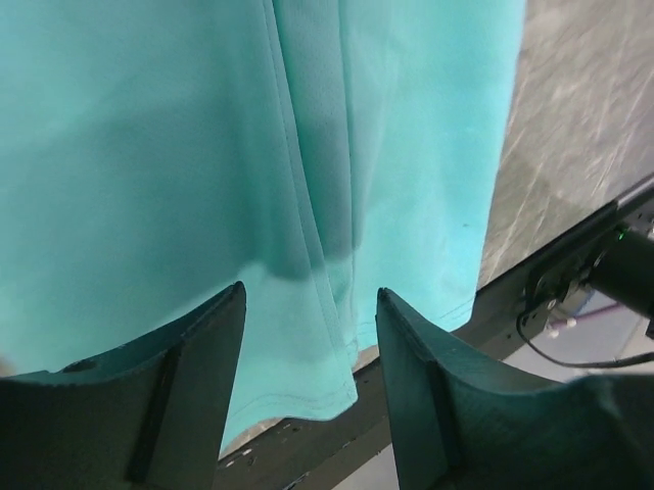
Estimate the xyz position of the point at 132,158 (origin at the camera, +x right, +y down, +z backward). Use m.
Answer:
(-0.058, -0.027, -0.120)

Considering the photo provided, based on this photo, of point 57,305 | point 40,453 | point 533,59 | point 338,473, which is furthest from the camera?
point 338,473

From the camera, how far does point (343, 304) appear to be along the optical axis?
18.1 centimetres

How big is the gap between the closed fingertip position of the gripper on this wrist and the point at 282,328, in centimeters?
3.2

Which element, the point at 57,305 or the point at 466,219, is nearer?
the point at 57,305

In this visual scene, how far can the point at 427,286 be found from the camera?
0.22 m

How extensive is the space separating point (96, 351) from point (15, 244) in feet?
0.17

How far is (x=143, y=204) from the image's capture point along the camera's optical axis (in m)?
0.13

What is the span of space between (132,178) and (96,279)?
3.7cm

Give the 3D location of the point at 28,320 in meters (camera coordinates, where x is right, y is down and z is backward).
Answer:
(-0.096, 0.023, -0.127)

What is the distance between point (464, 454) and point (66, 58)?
124mm

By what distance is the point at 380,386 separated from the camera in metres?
0.28

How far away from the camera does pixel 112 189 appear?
0.398ft

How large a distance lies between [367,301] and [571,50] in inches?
6.74

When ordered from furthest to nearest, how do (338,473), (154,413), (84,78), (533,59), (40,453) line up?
1. (338,473)
2. (533,59)
3. (84,78)
4. (154,413)
5. (40,453)

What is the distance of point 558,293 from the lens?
35.4 cm

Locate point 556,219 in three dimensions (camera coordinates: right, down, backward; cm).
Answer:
(17.7, -2.1, -30.4)

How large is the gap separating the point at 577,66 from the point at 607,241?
0.19 metres

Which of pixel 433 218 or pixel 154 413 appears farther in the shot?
pixel 433 218

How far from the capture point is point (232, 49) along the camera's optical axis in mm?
118

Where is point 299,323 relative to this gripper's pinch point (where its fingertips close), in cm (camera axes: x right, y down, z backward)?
(-0.5, 1.5, -2.2)

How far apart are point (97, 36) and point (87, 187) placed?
4.2 cm

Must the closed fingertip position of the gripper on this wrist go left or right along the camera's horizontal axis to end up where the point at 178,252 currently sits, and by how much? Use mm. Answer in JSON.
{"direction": "left", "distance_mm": 46}

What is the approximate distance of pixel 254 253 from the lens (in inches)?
6.11

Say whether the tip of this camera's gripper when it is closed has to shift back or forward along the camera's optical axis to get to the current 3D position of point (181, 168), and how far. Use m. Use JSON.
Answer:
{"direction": "back", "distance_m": 0.020}

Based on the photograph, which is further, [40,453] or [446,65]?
[446,65]

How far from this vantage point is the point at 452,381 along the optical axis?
6.5 cm
